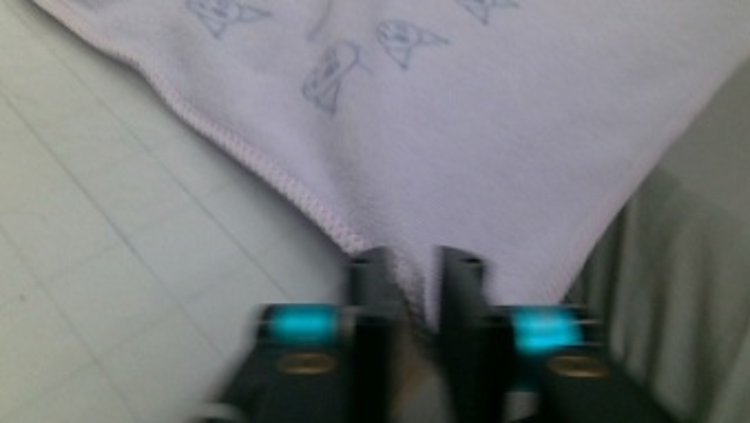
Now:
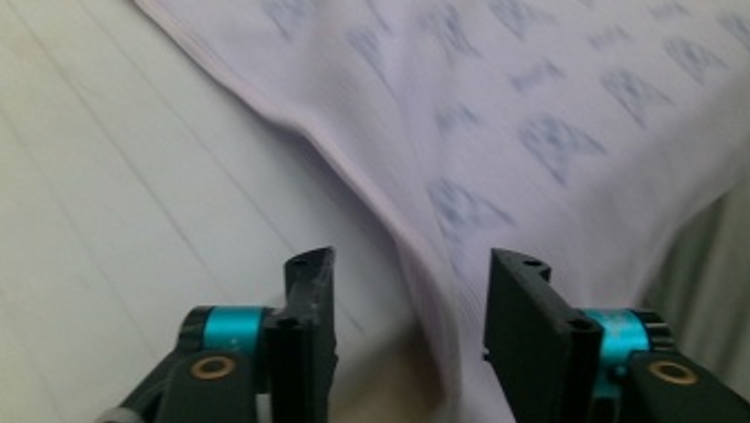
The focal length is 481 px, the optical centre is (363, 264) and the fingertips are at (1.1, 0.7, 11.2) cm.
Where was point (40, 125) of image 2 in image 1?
out of view
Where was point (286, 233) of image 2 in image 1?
[236, 233]
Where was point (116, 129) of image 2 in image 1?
[50, 136]
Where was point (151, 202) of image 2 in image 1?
[93, 211]
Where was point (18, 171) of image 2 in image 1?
out of view
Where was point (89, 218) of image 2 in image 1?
[26, 230]
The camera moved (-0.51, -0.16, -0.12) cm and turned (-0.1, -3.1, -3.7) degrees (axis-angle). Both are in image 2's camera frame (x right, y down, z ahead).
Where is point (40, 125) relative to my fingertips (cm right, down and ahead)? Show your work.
In image 1: out of view, so can't triangulate
Depth by eye ≈ 13.3 cm
Right of the camera = (x - centre x) × depth / focal length = (40 - 363) × 13.3 / 481 = -8.9 cm
Down from the camera = (y - centre y) × depth / focal length = (125 - 264) × 13.3 / 481 = -3.8 cm
From the fingertips = (right, down, depth) - fingertips = (-8.9, -3.8, 13.3) - (1.1, 0.7, 11.2) = (-10.0, -4.5, 2.1) cm
Between the fingers? no
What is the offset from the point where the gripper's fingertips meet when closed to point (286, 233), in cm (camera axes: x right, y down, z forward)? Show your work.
In image 1: (236, 233)
Lens distortion: small
Corrected for the turn = (236, 233) rotated by (0.1, 3.1, 3.7) degrees = (266, 225)
Shift in x = 266 - 286 = -20 px
Pixels from centre = 266 - 363 = -97 px
Depth = (focal length × move right - pixels from centre × move ahead) / shift = (481 × (-0.51) - (-97) × (-0.12)) / (-20) = (-245.31 - 11.64) / (-20) = -256.95 / (-20) = 12.8 cm
Right of the camera = (x - centre x) × depth / focal length = (286 - 363) × 12.8 / 481 = -2.0 cm
Down from the camera = (y - centre y) × depth / focal length = (233 - 264) × 12.8 / 481 = -0.8 cm
From the fingertips = (right, down, depth) - fingertips = (-2.0, -0.8, 12.8) - (1.1, 0.7, 11.2) = (-3.1, -1.5, 1.6) cm
Between the fingers? no
